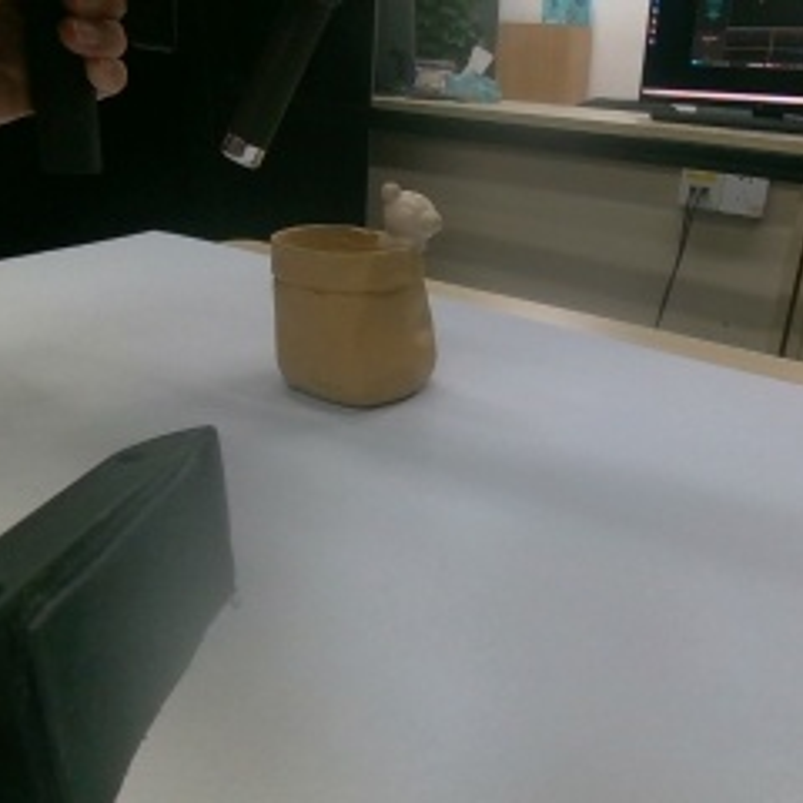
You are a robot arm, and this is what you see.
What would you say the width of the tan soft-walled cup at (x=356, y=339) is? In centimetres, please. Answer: 7.8 cm.
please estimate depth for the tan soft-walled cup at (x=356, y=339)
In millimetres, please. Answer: 354 mm.
